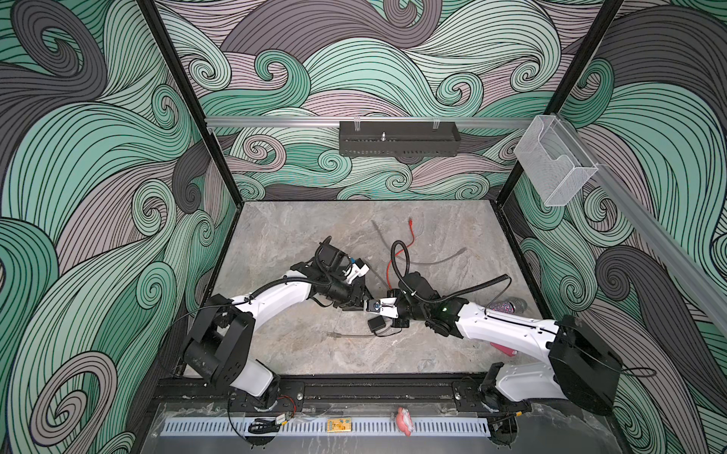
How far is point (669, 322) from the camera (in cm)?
60.2
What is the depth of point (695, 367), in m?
0.556
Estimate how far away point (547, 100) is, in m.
0.943
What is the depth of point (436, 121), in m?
0.966
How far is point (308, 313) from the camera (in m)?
0.908
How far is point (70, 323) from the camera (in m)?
0.541
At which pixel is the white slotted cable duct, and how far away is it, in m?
(173, 426), 0.707 m
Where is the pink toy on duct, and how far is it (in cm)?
(404, 421), 66.8 cm
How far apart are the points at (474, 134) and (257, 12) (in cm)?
81.1
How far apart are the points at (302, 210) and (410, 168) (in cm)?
50.2
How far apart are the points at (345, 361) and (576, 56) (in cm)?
114.6
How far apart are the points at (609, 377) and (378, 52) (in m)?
0.920
